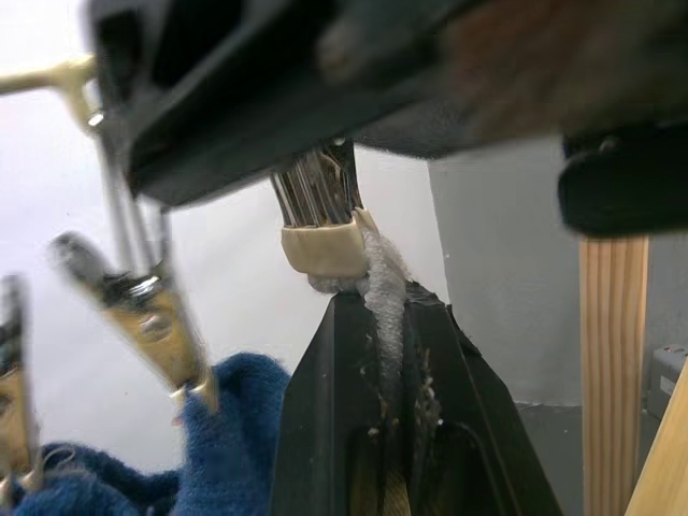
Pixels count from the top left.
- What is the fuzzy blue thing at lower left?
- It is a piece of blue fabric, like a towel.
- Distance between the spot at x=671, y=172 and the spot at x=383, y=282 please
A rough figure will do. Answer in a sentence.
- I'd say 0.05 m.
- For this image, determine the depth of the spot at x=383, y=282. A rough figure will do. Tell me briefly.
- 0.08 m from the camera.
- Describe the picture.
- Black gripper jaws pinch a fuzzy pale material near a cream band, with blue fabric hanging from metal clips on the left and wooden posts on the right.
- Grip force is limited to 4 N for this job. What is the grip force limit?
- 4 N
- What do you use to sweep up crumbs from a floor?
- A broom and dustpan
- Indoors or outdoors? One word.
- Indoors
